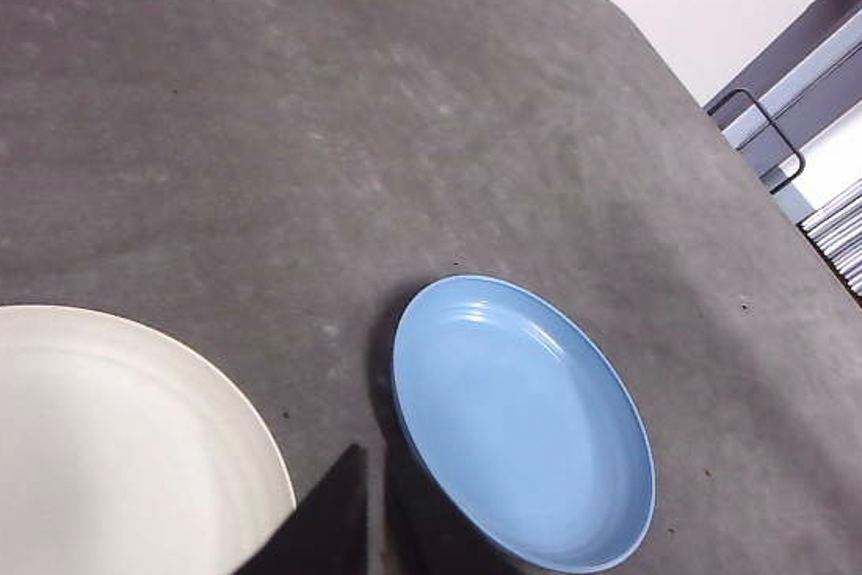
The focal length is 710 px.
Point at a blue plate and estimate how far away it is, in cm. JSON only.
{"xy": [519, 417], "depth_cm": 45.6}
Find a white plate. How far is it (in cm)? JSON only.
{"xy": [71, 473], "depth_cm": 30.8}
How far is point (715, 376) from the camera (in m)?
0.626
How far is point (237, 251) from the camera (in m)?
0.427
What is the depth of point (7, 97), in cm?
40.4
